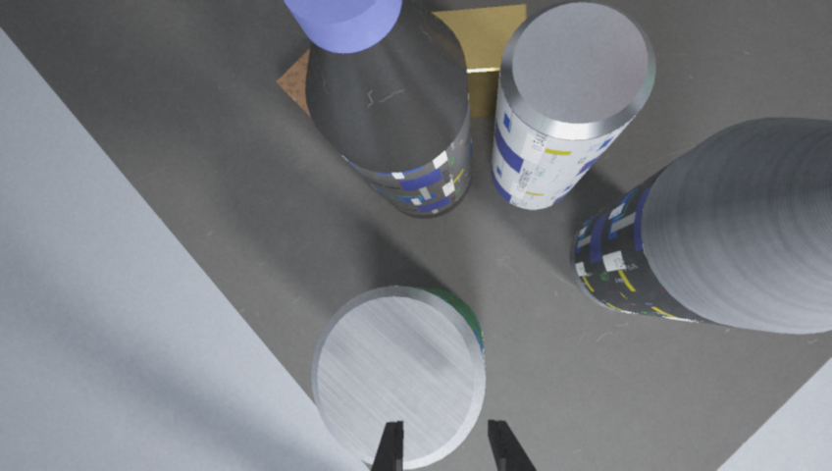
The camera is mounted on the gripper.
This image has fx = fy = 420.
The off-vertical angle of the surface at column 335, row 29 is 0°.
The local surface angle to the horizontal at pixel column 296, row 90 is 0°.
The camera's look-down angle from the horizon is 79°.
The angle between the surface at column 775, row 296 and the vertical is 26°.
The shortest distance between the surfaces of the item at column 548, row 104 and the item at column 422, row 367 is 6.9 centimetres.
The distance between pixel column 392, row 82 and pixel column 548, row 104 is 5.5 centimetres.
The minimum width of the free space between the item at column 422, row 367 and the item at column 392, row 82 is 4.6 centimetres.
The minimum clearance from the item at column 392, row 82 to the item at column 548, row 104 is 1.2 centimetres.
